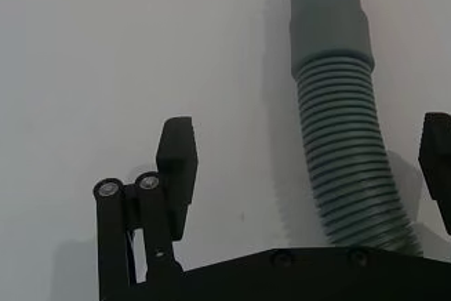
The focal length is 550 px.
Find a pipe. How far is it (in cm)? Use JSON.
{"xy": [330, 102], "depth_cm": 14.0}
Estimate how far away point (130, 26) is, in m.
0.171
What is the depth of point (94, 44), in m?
0.166
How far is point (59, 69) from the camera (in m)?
0.161
